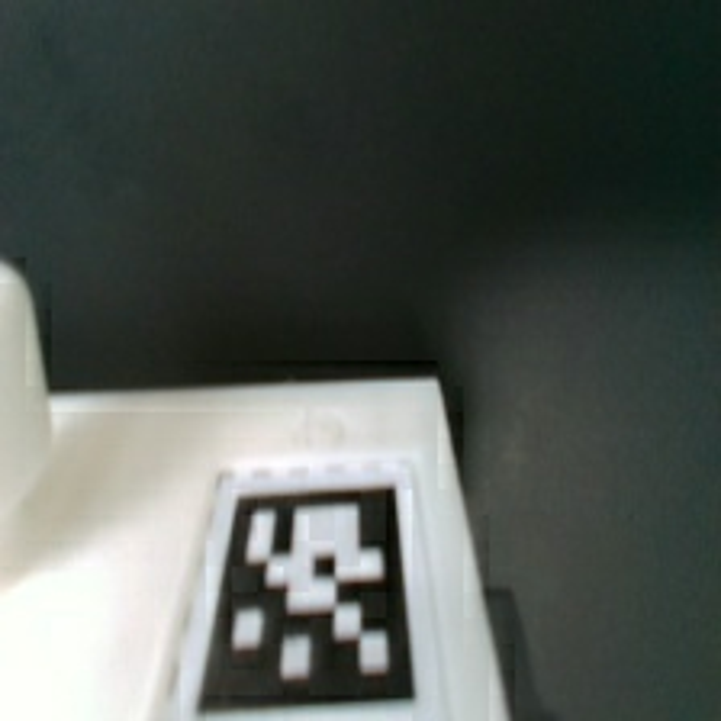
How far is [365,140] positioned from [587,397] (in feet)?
0.156

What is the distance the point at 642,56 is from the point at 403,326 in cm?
4.3

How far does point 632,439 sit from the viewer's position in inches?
3.70

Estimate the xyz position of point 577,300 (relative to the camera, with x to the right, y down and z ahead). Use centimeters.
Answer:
(3.6, -0.5, 8.7)

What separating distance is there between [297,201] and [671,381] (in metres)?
0.068

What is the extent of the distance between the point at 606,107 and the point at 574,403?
2.9cm

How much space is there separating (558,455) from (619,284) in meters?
0.020

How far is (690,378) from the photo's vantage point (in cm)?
9.1

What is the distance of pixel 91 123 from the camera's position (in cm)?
7.8

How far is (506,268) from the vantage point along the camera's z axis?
0.085 m

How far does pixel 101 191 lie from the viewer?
81mm

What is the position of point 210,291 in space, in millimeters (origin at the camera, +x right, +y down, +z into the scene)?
(-26, -6, 85)

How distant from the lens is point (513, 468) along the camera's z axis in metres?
0.095

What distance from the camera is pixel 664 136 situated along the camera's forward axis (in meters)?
0.081

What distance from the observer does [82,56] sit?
7.6cm

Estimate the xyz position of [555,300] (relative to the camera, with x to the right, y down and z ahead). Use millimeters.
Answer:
(32, -5, 87)

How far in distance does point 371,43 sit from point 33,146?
53 mm

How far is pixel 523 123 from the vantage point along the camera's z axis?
0.262 feet
